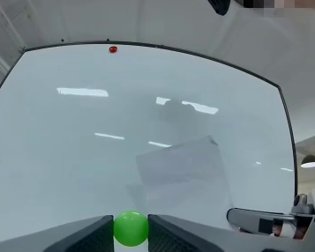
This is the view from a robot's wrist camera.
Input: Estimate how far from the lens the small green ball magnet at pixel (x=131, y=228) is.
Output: 8.8 centimetres
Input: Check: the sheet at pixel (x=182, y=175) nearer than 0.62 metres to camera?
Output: yes
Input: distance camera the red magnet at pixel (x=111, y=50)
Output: 43.2 centimetres
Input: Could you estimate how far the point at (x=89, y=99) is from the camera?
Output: 34.0 centimetres
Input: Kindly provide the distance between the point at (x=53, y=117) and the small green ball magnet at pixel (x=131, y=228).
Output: 36.0 centimetres
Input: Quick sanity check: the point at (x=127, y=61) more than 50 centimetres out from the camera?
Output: no
